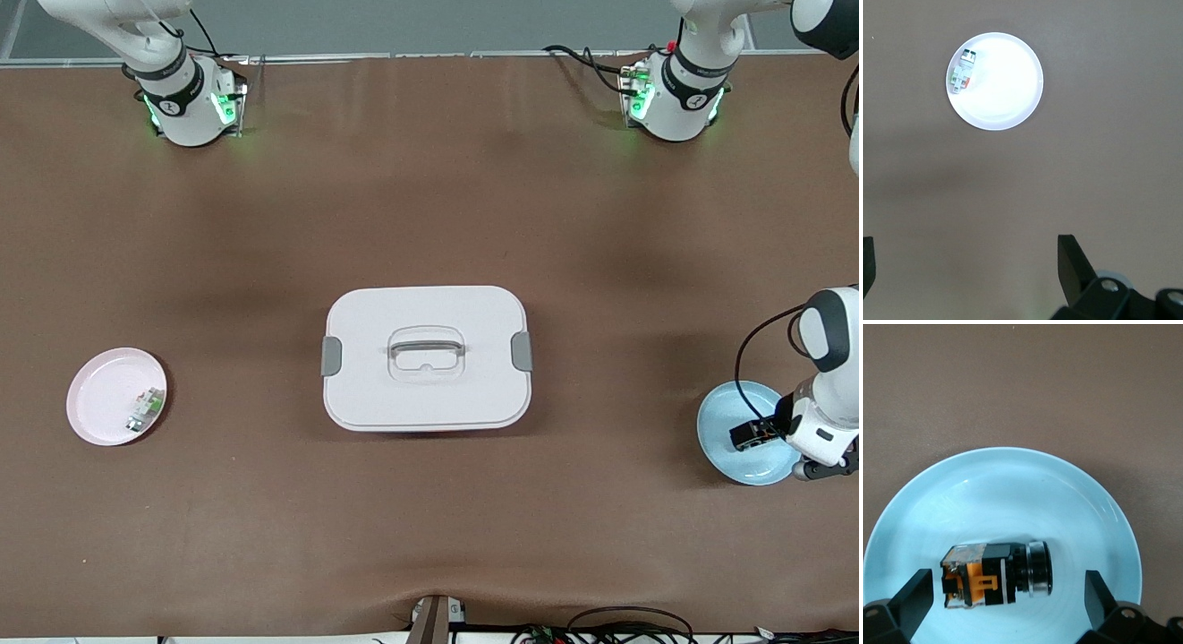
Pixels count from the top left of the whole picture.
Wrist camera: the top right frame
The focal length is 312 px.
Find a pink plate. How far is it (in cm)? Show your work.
Position in the image: (1006, 95)
Endpoints: (994, 32), (994, 130)
Span in pixels = 130 - 32 = 98 px
Physical span: about 18.6 cm
Depth = focal length * physical span / span in pixels = 312 * 18.6 / 98 = 59.2 cm
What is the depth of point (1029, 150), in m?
0.625
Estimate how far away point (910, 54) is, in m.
0.601
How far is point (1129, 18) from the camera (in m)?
0.584
